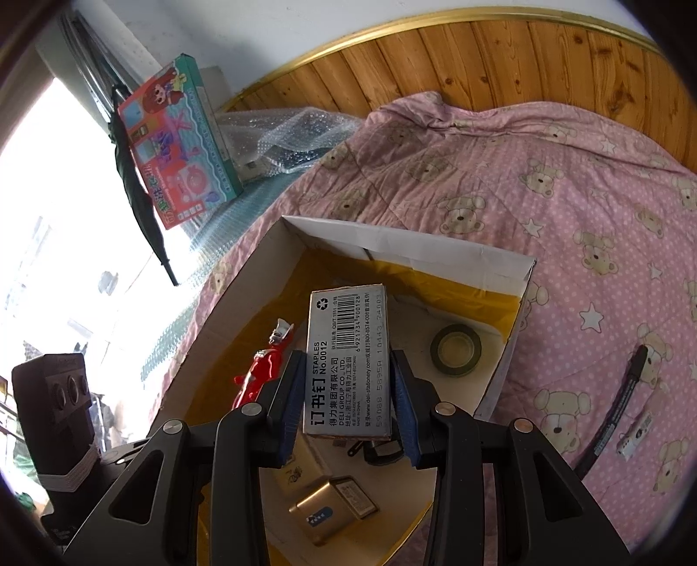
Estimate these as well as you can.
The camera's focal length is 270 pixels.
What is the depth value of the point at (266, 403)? 8.3 centimeters.
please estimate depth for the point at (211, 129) 57.3 centimeters.
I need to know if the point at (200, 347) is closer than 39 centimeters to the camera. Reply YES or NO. YES.
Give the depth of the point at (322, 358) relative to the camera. 11.5 centimeters.
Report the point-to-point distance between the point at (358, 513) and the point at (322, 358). 14.6 centimeters.
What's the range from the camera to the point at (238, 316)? 24.2 centimeters.
